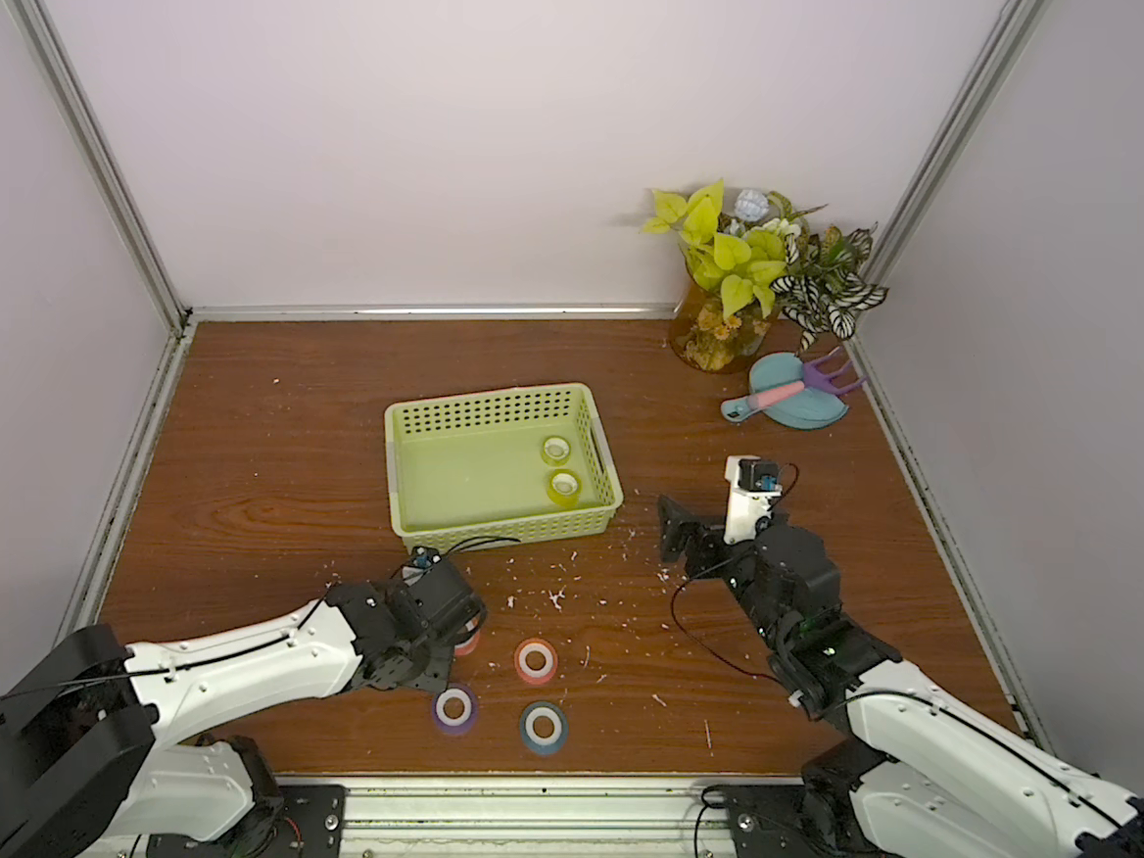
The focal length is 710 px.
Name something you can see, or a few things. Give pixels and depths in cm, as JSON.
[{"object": "amber vase with flowers", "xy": [712, 339], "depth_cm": 110.4}, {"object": "blue tape roll", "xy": [544, 724], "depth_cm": 81.3}, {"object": "pink purple toy rake", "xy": [813, 379], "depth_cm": 113.3}, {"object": "green leafy plant", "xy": [810, 281], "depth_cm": 91.3}]
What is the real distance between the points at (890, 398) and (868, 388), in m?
0.039
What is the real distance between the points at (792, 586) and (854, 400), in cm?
60.9
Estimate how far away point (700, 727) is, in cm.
81.3
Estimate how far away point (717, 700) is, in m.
0.832
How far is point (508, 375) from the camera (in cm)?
114.9
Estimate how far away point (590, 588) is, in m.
0.919
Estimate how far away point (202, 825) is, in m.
0.604
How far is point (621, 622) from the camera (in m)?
0.890
